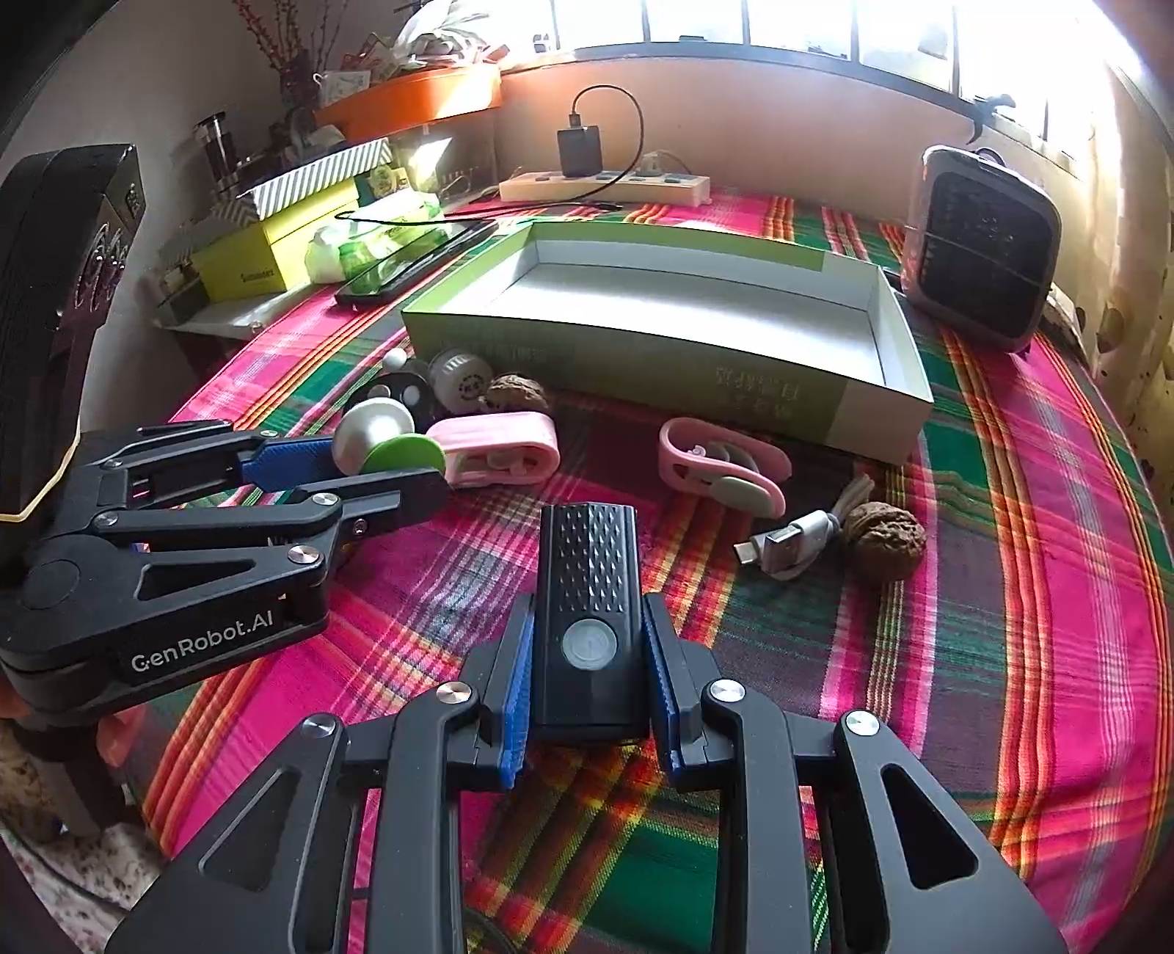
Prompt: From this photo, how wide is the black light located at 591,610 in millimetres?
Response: Roughly 26 millimetres.

